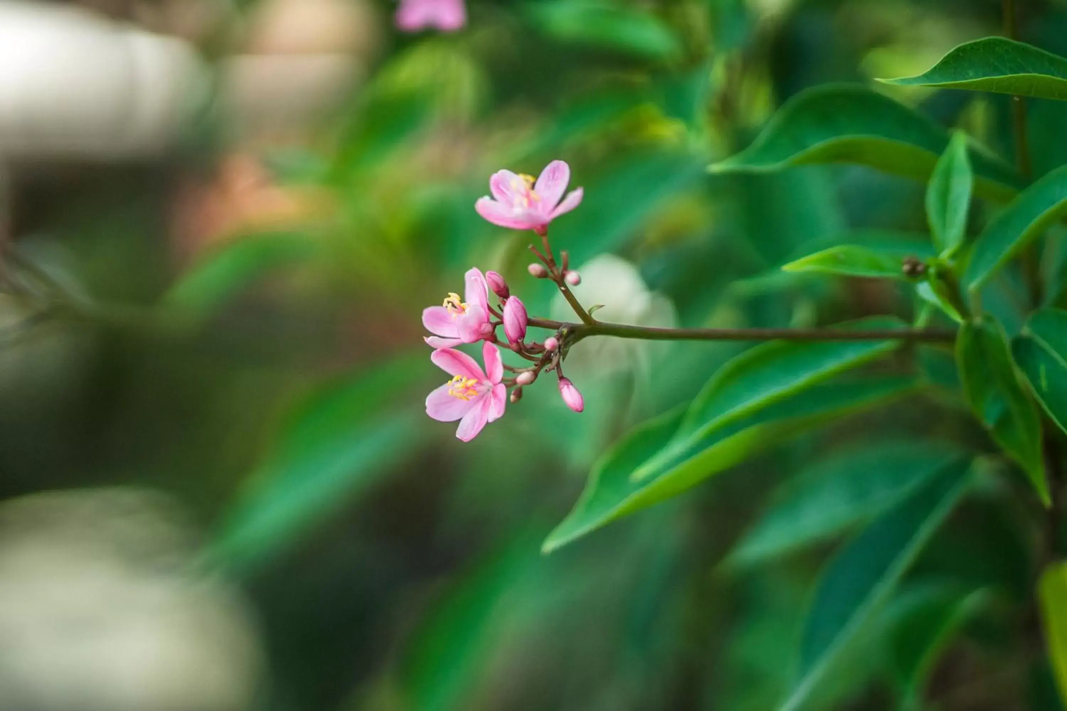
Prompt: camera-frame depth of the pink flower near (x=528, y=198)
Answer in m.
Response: 0.359 meters

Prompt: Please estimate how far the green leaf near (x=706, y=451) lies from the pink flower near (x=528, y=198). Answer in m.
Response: 0.077 meters

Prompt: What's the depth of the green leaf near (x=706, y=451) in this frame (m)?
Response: 0.355 meters

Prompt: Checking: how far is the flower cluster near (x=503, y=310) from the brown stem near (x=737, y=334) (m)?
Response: 0.055 meters

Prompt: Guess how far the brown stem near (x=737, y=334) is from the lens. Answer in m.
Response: 0.332 meters

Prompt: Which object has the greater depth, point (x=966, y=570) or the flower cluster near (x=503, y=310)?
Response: point (x=966, y=570)

